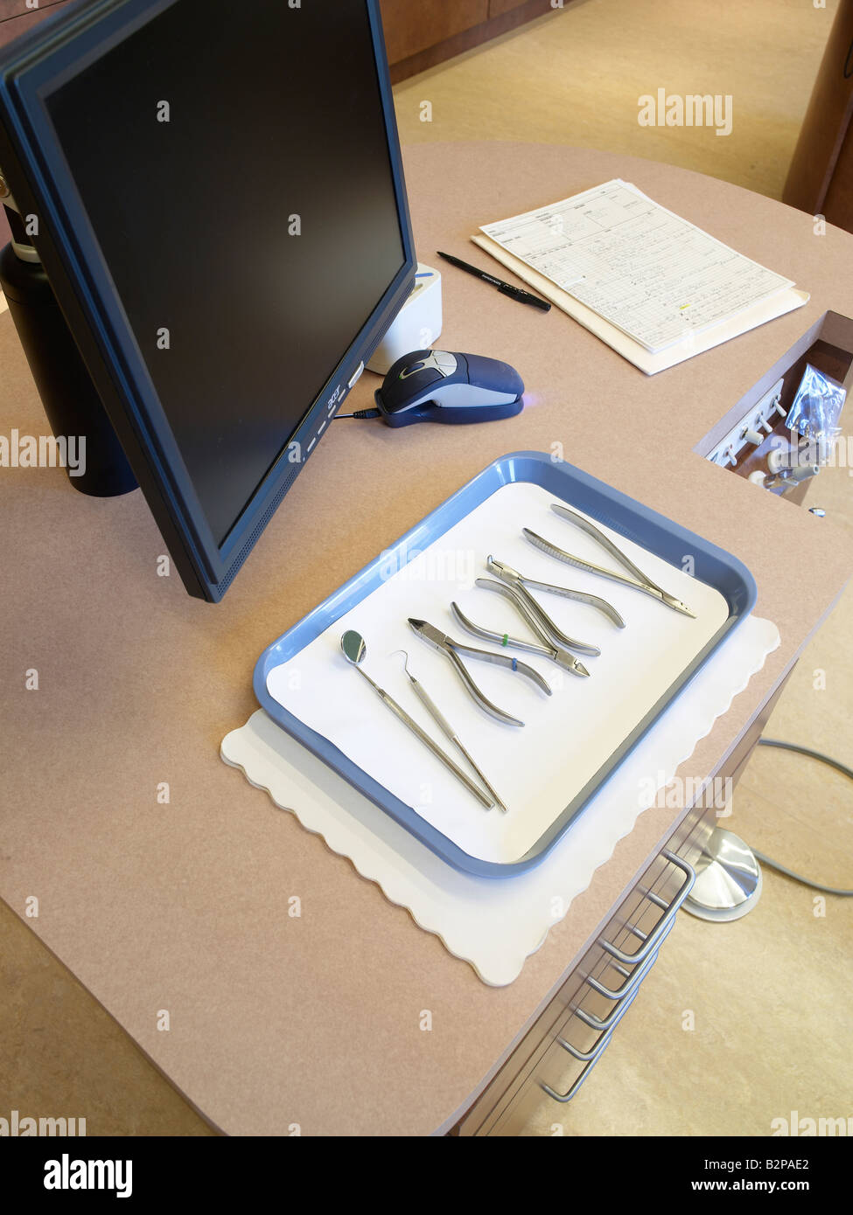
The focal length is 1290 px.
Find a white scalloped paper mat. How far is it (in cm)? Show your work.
Location: (519, 898)
Edge pixels: (333, 850), (777, 645)
Span in pixels = sqrt((777 - 333)**2 + (850 - 645)**2) = 489 px
Real span ~ 31.1 cm
Depth = focal length * real span / span in pixels = 1290 * 31.1 / 489 = 82.0 cm
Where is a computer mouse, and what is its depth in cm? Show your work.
Location: (449, 389)
Edge pixels: (376, 392), (523, 388)
Span in pixels = sqrt((523 - 376)**2 + (392 - 388)**2) = 147 px
Real span ~ 12.1 cm
Depth = focal length * real span / span in pixels = 1290 * 12.1 / 147 = 106.2 cm
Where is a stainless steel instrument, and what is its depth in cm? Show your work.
Location: (448, 729)
Edge pixels: (399, 651), (505, 813)
Span in pixels = sqrt((505 - 399)**2 + (813 - 651)**2) = 194 px
Real span ~ 12.9 cm
Depth = focal length * real span / span in pixels = 1290 * 12.9 / 194 = 85.8 cm
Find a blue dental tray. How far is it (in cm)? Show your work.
Location: (429, 532)
Edge pixels: (317, 754), (678, 525)
Span in pixels = sqrt((678 - 317)**2 + (754 - 525)**2) = 428 px
Real span ~ 31.5 cm
Depth = focal length * real span / span in pixels = 1290 * 31.5 / 428 = 94.9 cm
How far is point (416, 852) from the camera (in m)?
0.813
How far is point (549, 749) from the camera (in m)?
0.849
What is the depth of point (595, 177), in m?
1.364
